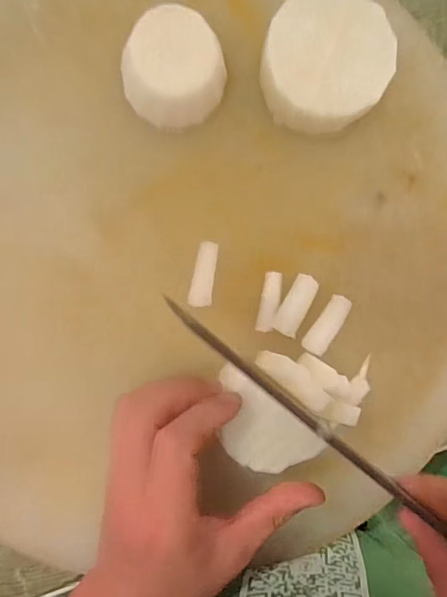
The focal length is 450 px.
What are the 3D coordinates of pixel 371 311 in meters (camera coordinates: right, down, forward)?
(0.096, 0.009, 0.292)

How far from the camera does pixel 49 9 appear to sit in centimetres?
26.4

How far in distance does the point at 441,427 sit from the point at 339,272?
0.416ft

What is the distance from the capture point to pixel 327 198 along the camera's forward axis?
287 mm

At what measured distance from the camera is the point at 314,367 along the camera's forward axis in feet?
0.85

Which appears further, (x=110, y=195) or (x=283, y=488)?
(x=110, y=195)

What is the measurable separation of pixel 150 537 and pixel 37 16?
0.29 meters

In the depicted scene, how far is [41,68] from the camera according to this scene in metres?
0.27

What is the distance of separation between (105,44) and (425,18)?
217mm

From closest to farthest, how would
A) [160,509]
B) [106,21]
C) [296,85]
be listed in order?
[160,509] < [296,85] < [106,21]

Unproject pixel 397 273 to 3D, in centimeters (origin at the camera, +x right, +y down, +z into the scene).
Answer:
(11.3, -1.7, 29.3)

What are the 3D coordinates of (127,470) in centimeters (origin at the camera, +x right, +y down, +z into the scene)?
(-4.8, 8.5, 22.3)

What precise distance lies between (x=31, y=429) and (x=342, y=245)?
232 mm

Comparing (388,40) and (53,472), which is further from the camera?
(53,472)

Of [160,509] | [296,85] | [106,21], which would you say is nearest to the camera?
[160,509]

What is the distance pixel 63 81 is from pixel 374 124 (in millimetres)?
193

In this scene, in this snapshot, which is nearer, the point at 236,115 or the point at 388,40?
the point at 388,40

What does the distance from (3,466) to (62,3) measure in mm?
285

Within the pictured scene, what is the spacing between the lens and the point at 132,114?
0.27 meters

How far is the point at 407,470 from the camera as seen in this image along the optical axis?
29.8cm

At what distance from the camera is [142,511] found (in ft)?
0.70

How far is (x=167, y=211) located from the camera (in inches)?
11.03

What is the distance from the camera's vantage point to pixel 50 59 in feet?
0.88
